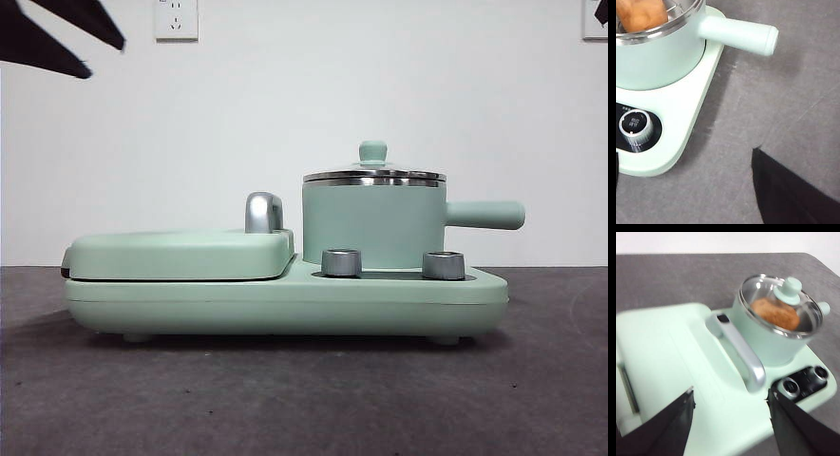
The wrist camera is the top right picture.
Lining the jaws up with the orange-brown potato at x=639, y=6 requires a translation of 4.8 cm to the left and 3.3 cm up.
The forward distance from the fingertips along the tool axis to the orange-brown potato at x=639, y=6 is 23.2 cm.
